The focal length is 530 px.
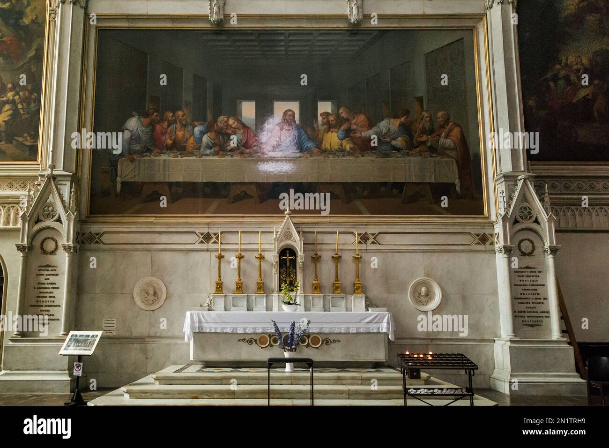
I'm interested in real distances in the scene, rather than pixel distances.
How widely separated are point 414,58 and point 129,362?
32.8 feet

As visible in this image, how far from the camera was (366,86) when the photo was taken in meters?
13.1

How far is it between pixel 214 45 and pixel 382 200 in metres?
5.72

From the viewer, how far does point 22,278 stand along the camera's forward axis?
455 inches

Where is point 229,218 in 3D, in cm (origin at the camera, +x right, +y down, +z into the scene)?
(-179, -13, 1257)

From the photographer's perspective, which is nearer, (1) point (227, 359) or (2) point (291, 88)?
(1) point (227, 359)

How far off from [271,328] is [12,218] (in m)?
6.88

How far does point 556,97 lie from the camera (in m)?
13.2

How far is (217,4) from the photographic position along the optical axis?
13.1 metres

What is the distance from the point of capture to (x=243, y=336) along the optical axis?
10.9 meters

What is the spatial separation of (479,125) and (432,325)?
5.00 m

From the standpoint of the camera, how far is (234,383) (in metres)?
9.55

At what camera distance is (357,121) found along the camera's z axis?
13.0 metres

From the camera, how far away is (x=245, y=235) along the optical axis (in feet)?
41.2

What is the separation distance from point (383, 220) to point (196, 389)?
19.5 ft

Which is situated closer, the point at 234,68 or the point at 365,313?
the point at 365,313

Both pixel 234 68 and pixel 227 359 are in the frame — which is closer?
pixel 227 359

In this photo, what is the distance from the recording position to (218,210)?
1264 centimetres

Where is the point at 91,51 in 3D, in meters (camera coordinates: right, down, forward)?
(-5.31, -4.28, 13.11)

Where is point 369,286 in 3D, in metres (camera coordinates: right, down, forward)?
(1.53, 1.46, 12.32)

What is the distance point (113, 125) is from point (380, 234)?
7.01 meters
